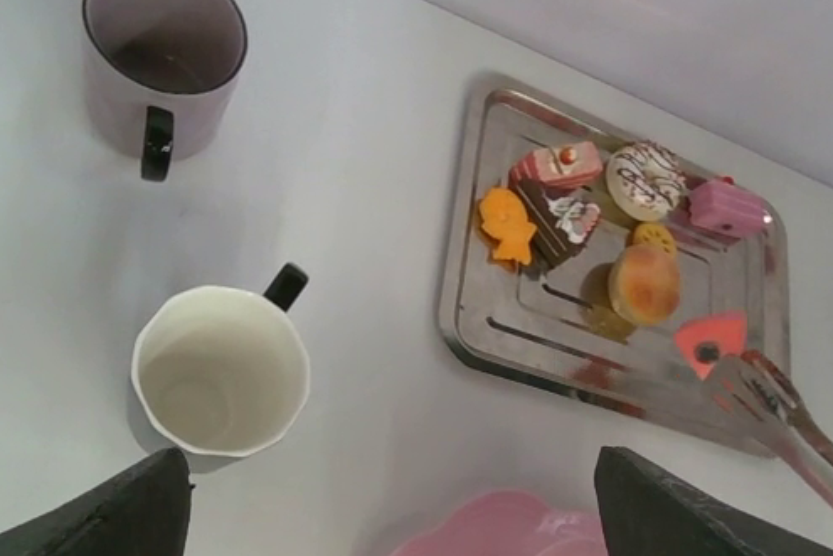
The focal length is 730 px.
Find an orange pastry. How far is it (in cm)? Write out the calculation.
Position in the image: (647, 268)
Endpoints: (644, 245), (644, 324)
Size in the image = 324 − 245 = 79 px
Physical size ≈ 6.3 cm
Distance = focal length × physical size ÷ size in the image = 730 × 6.3 ÷ 79 = 58.2 cm
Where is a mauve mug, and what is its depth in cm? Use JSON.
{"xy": [167, 29], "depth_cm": 45.4}
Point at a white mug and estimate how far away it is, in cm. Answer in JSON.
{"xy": [221, 356], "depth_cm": 41.0}
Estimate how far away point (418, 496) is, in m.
0.487
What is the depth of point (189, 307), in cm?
35.4
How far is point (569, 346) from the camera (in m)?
0.569
